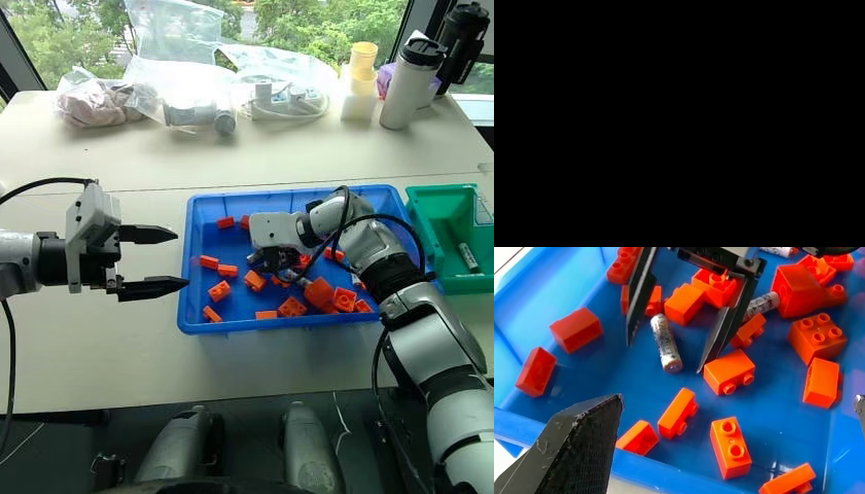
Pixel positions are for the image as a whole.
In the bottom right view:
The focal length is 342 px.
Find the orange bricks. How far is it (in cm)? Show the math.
Position in the image: (728, 371)
Edges: (708, 384), (751, 361)
Size in the image = sqrt((751 - 708)^2 + (384 - 361)^2) = 49 px
Actual size: about 3.2 cm
Depth = focal length * actual size / size in the image = 342 * 3.2 / 49 = 22.3 cm
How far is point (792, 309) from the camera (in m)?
0.26
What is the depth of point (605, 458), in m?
0.08
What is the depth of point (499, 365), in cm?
19.4
